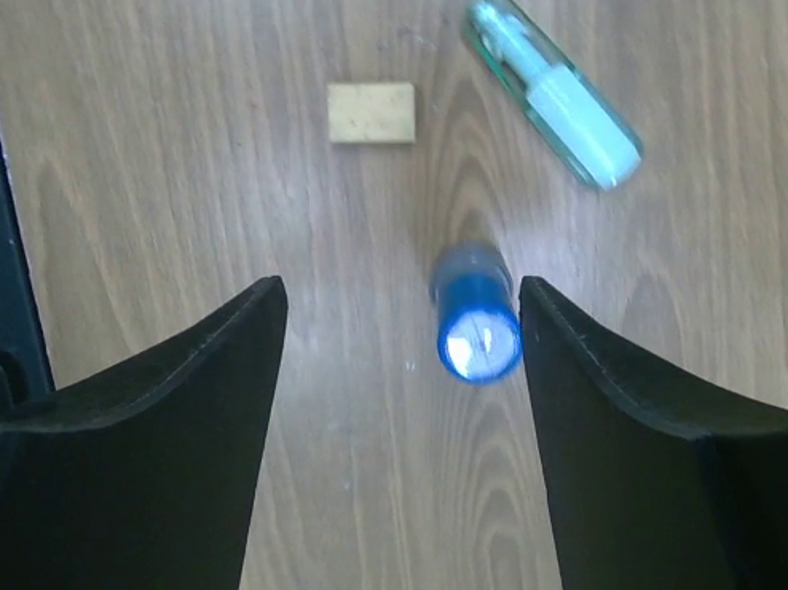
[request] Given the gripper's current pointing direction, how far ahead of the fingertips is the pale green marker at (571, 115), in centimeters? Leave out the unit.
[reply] 9.4
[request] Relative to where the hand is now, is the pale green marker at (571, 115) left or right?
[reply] right
